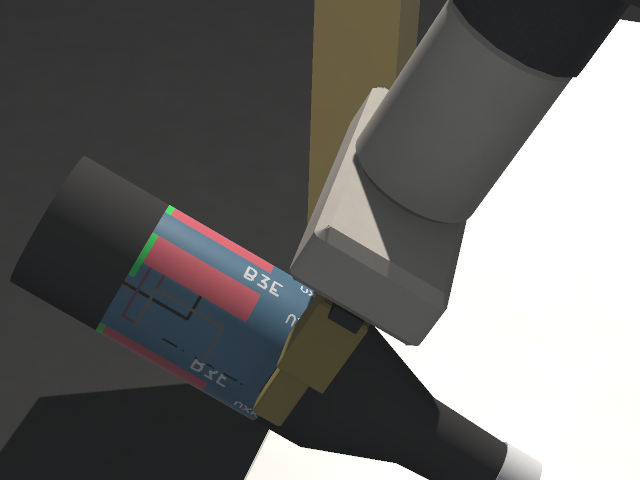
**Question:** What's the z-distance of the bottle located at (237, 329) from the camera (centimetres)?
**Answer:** 57.6 cm

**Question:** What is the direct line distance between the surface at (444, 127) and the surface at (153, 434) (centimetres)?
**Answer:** 153.9 cm

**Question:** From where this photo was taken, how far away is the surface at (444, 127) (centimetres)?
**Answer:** 51.4 cm

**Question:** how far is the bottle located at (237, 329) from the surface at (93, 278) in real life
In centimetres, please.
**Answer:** 6.0 cm

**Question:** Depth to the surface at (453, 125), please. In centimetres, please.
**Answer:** 51.3 cm

